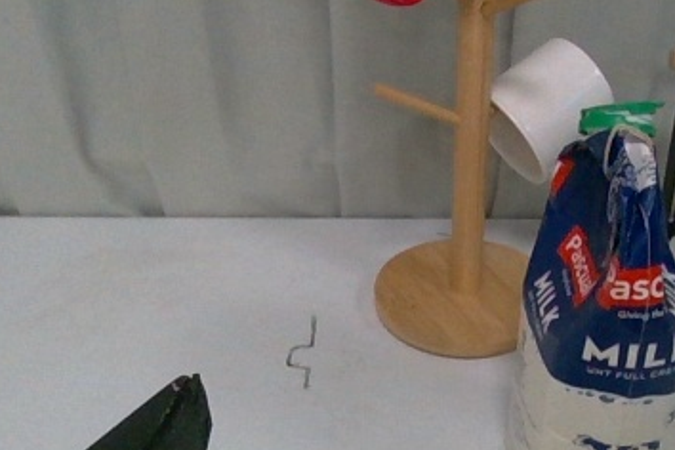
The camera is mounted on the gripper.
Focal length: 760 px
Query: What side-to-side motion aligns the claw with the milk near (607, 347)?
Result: That's 5.7 centimetres right.
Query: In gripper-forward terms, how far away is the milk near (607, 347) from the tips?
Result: About 15.4 centimetres along the axis.
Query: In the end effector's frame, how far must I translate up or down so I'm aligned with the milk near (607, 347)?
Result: You'd move 12.0 centimetres down.
